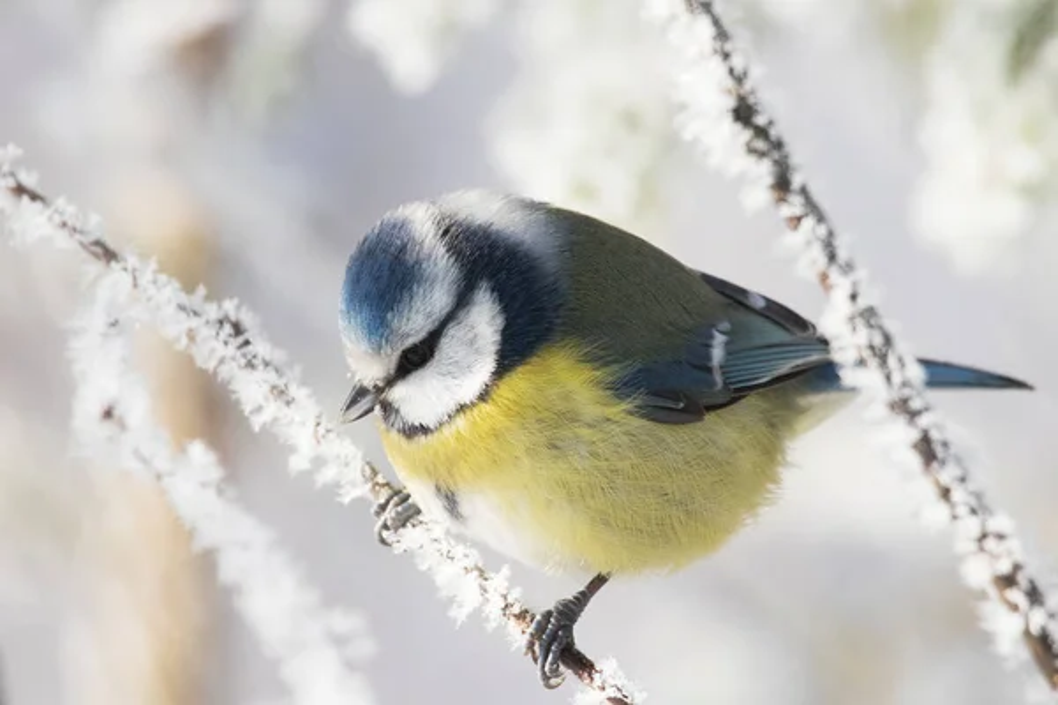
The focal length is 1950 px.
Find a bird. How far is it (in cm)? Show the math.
Position in the image: (577, 392)
Endpoints: (339, 323), (1027, 386)
Apparent size = √((1027 - 339)² + (386 - 323)²) = 691 px
Actual size ≈ 10.8 cm
Depth = focal length · actual size / apparent size = 1950 · 10.8 / 691 = 30.5 cm
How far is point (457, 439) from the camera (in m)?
0.297
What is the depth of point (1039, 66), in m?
0.279
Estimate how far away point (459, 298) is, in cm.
30.1
